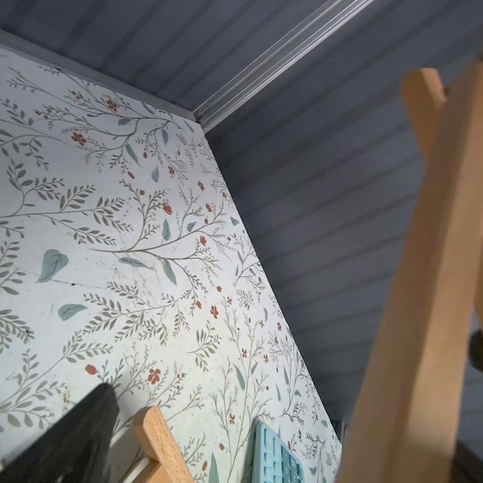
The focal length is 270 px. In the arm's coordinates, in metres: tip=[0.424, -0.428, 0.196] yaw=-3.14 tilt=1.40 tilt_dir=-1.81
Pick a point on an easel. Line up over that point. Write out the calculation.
Easel: at (405, 391)
Going straight down, the gripper lands at: (13, 459)
Gap right in the image ≈ -0.005 m, ignoring height (the point only appears right of the landing spot because of the viewpoint)
Gap up in the image ≈ -0.011 m, ignoring height (the point only appears above the landing spot because of the viewpoint)
Image right, in the arm's axes = (cos(yaw), sin(yaw)) = (cos(-3.14), sin(-3.14)) = (-1.000, -0.002)
Image up, in the arm's axes = (-sin(yaw), cos(yaw)) = (0.002, -1.000)
Move = gap right × image right + gap up × image up = -0.005 × (-1.000, -0.002) + (-0.011) × (0.002, -1.000) = (0.005, 0.011) m
Goal = tip + move = (0.424, -0.428) + (0.005, 0.011) = (0.429, -0.417) m
Length of the move = √(0.005² + 0.011²) = 0.012 m
Already lined up (within 0.02 m)? 0.012 < 0.02, so yes
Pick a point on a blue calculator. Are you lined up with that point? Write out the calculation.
Blue calculator: at (276, 463)
Going straight down, the gripper lands at: (13, 459)
Gap right in the image ≈ 0.289 m
Gap up in the image ≈ 0.034 m
Image right, in the arm's axes = (cos(yaw), sin(yaw)) = (cos(-3.14), sin(-3.14)) = (-1.000, -0.002)
Image up, in the arm's axes = (-sin(yaw), cos(yaw)) = (0.002, -1.000)
Move = gap right × image right + gap up × image up = 0.289 × (-1.000, -0.002) + 0.034 × (0.002, -1.000) = (-0.289, -0.035) m
Goal = tip + move = (0.424, -0.428) + (-0.289, -0.035) = (0.135, -0.463) m
Length of the move = √((-0.289)² + (-0.035)²) = 0.291 m
Lined up (within 0.02 m)? 0.291 ≥ 0.02, so no
